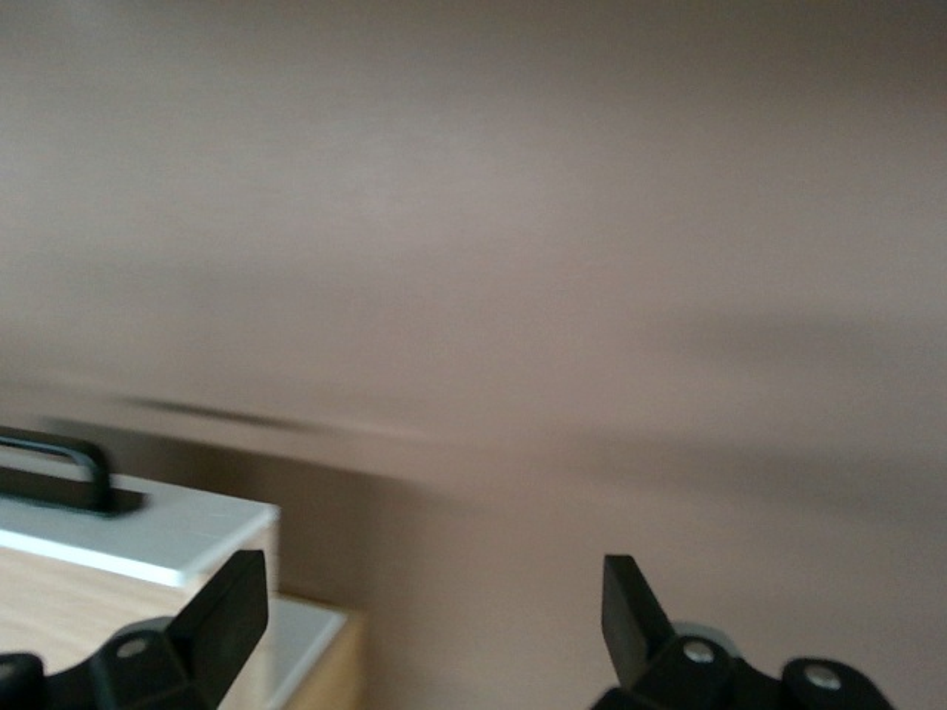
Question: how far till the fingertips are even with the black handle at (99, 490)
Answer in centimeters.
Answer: That'd be 15.2 centimeters.

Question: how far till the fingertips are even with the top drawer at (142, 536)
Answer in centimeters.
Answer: That'd be 12.9 centimeters.

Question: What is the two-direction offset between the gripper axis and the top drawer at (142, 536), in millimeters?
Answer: The gripper should go 162 millimeters left and 49 millimeters down.

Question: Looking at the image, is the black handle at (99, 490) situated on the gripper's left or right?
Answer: Left, that's it.

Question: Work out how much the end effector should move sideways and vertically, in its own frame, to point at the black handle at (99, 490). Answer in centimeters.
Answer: Go 19.9 centimeters left and 3.2 centimeters down.

